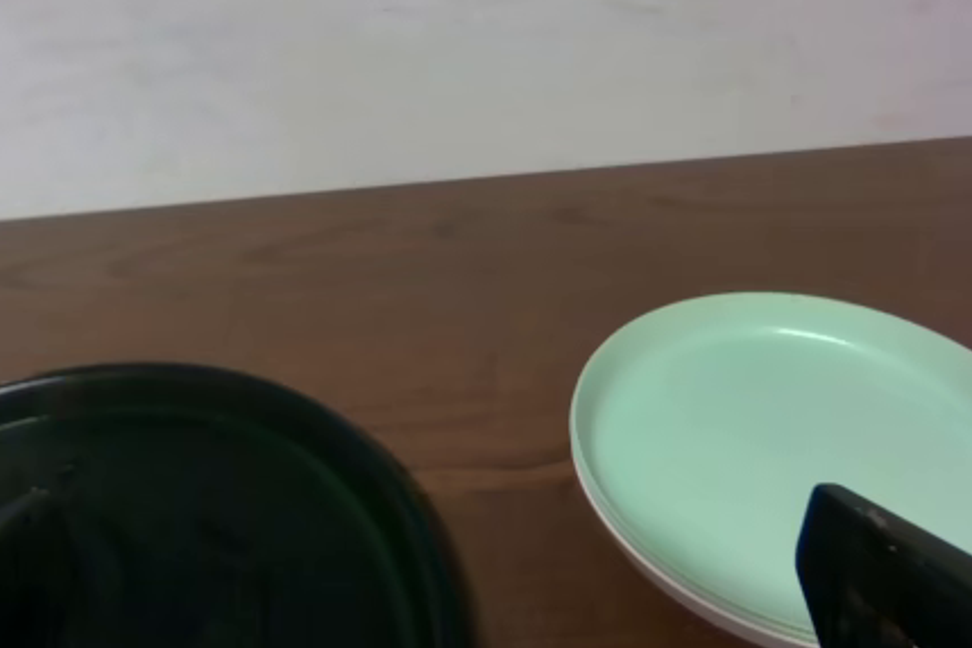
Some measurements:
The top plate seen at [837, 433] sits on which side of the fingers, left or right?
right

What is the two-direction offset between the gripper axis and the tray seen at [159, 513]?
left 11.7 cm, then down 15.7 cm

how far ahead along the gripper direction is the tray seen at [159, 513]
around 18.0 cm

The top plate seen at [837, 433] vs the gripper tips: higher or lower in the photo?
higher

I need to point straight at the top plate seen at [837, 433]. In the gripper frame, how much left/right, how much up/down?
right 18.2 cm, then down 12.3 cm

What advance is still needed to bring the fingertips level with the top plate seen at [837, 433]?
around 19.5 cm

